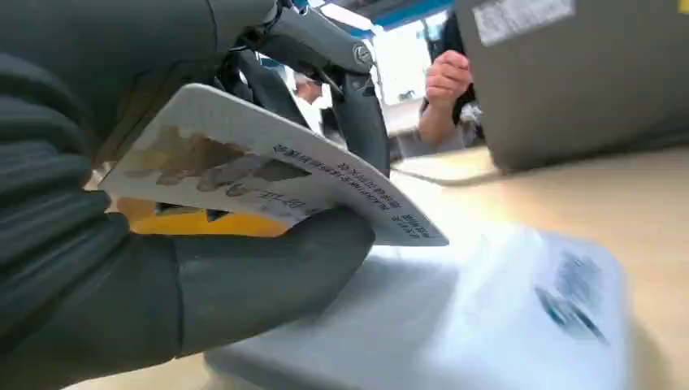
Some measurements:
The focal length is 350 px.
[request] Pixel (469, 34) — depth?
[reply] Estimated at 29.0cm.
